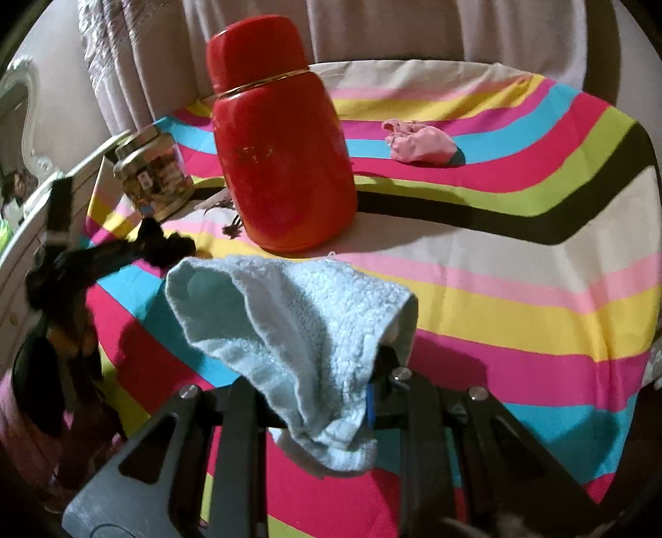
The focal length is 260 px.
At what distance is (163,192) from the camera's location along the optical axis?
0.36m

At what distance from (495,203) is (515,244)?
2.88 inches

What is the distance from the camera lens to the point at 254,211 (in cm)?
22.9

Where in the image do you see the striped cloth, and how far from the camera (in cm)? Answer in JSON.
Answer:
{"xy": [517, 290], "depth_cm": 17.6}

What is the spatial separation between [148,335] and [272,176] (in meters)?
0.21

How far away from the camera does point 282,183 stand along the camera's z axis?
204 millimetres

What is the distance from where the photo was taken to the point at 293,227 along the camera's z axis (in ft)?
0.76

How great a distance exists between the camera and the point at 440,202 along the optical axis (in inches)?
10.97

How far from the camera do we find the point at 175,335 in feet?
0.70

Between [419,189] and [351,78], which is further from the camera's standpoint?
[351,78]

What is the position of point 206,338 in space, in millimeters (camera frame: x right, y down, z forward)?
(-51, 31, 89)

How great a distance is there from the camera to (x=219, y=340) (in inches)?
3.48

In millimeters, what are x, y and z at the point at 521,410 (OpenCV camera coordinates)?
(125, 100, 113)

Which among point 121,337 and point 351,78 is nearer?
point 121,337

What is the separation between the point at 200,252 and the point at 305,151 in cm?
19.2

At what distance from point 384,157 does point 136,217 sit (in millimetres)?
506

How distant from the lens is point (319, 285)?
0.343 feet

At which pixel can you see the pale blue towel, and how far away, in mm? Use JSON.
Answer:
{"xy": [298, 323], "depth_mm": 90}
